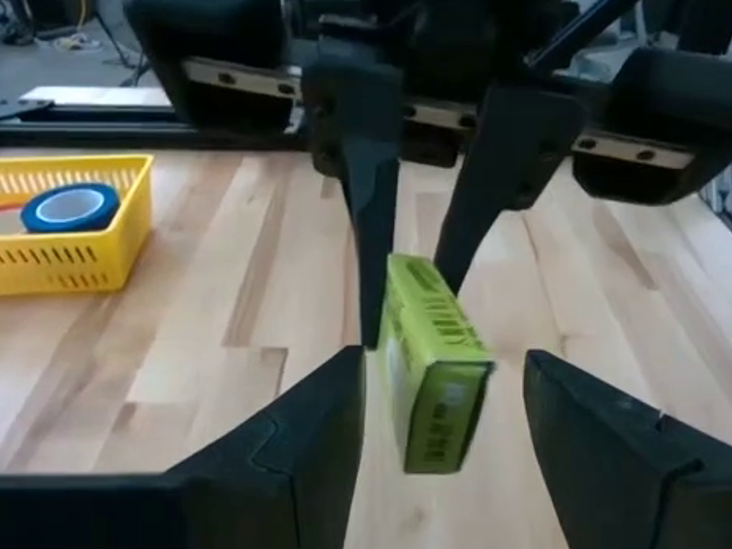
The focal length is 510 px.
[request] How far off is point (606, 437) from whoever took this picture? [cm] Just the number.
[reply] 6.8
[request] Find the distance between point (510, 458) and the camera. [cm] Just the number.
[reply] 33.3
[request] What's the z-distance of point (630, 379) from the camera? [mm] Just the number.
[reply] 389
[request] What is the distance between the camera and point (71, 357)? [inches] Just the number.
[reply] 17.3
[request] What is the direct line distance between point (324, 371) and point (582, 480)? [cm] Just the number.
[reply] 4.7
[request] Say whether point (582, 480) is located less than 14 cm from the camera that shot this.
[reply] yep
